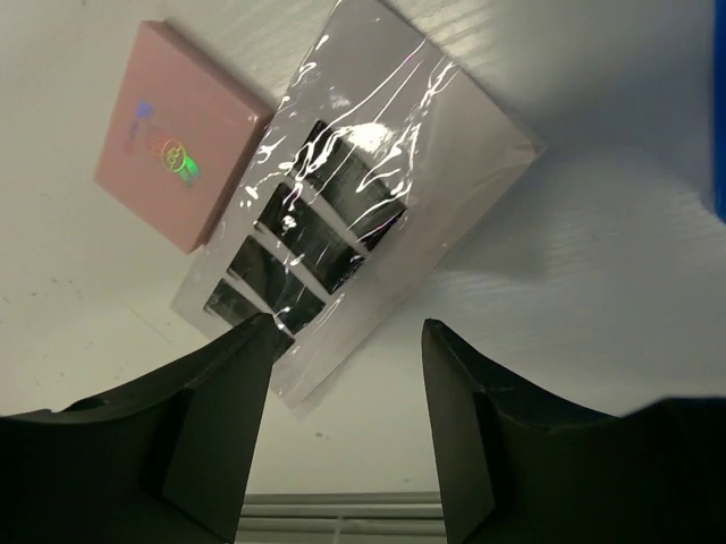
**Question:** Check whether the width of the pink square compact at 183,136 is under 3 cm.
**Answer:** No.

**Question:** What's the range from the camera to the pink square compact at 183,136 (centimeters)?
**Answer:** About 17 cm.

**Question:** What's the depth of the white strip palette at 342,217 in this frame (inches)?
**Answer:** About 7 in.

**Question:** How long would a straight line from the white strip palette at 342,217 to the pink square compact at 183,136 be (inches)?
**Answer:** About 3 in.

